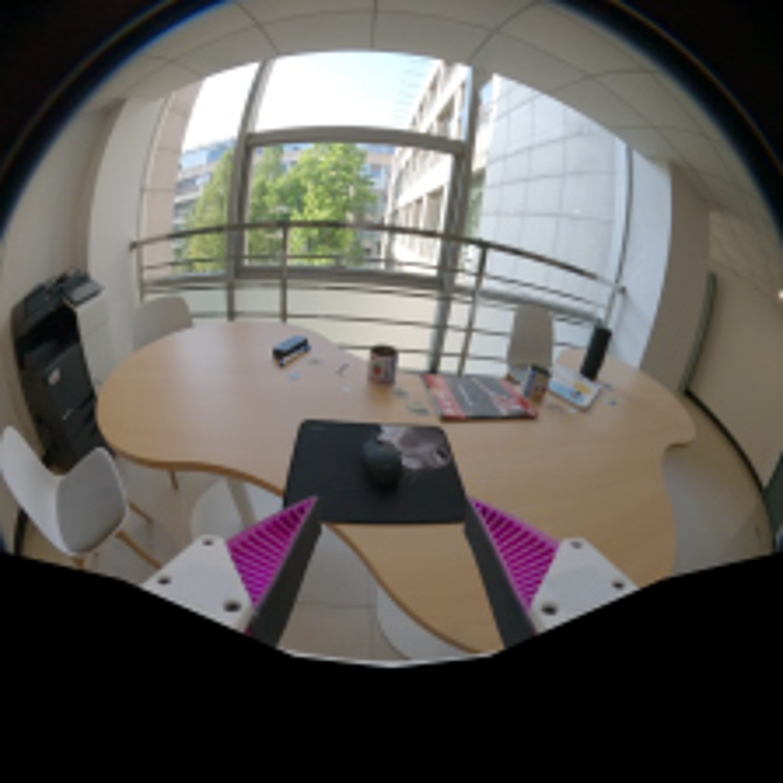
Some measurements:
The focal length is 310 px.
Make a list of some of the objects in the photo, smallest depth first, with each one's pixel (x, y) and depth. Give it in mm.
black computer mouse: [382, 459], 492 mm
black mouse pad: [326, 456], 539 mm
small can: [382, 365], 759 mm
small can: [536, 382], 786 mm
black cylindrical bottle: [592, 361], 994 mm
white chair: [155, 319], 1144 mm
white chair: [529, 340], 1718 mm

